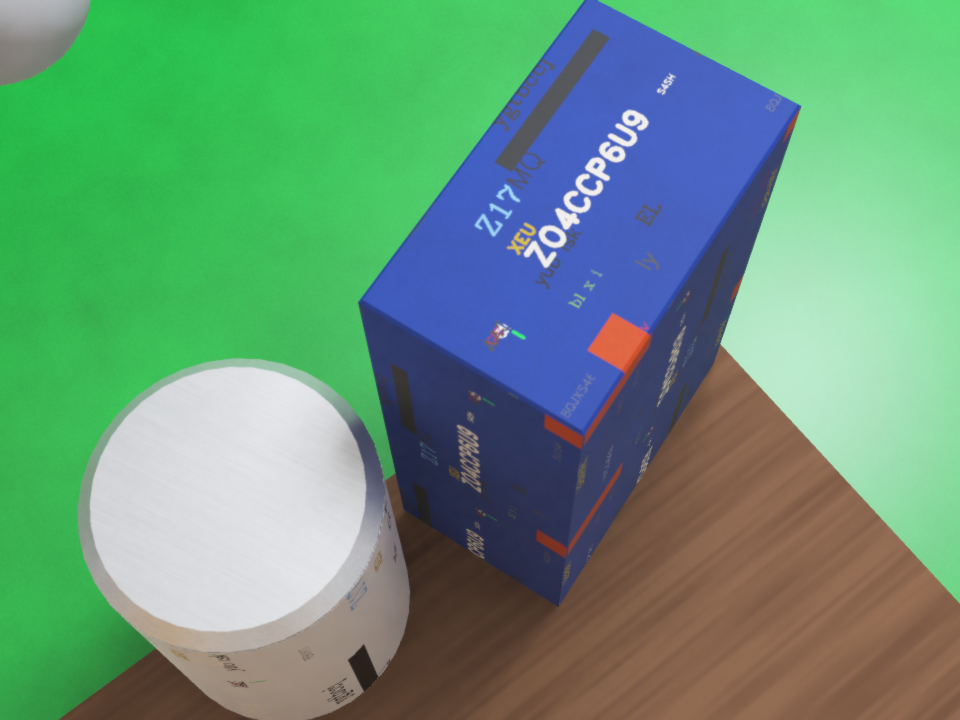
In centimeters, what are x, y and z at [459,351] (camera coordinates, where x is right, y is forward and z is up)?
(-0.4, 31.2, 0.2)

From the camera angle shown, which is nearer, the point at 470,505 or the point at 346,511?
the point at 346,511

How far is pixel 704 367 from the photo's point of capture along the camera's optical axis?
456 millimetres

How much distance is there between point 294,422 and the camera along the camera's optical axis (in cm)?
35.5

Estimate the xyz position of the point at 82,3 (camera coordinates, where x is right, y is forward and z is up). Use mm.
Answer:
(-92, 337, 82)

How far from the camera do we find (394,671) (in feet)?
1.45

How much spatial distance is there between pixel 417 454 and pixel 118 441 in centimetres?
8.2

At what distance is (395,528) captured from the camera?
1.289ft

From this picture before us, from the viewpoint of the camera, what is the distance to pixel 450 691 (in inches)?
17.24

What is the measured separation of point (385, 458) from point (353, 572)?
0.13 metres

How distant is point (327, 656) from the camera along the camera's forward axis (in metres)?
0.37

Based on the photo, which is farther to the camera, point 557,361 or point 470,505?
point 470,505

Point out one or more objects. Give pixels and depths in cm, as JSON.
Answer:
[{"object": "can", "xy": [249, 537], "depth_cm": 34.4}]

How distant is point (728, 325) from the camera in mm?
484

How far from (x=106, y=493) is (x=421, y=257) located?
0.10 m

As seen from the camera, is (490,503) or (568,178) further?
(490,503)

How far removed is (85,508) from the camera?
349 mm

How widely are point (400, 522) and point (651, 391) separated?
0.12m
